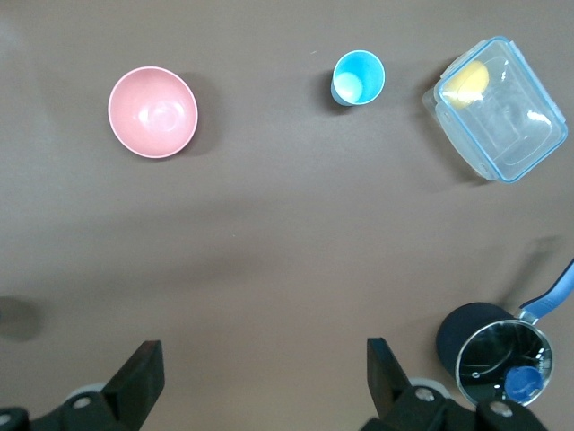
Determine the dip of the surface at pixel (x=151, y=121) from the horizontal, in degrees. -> About 9 deg
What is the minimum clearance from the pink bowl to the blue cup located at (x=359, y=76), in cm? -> About 20.5 cm
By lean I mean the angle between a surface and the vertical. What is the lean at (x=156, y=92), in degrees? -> About 64 deg
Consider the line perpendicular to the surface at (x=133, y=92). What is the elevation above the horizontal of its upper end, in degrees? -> About 48 deg
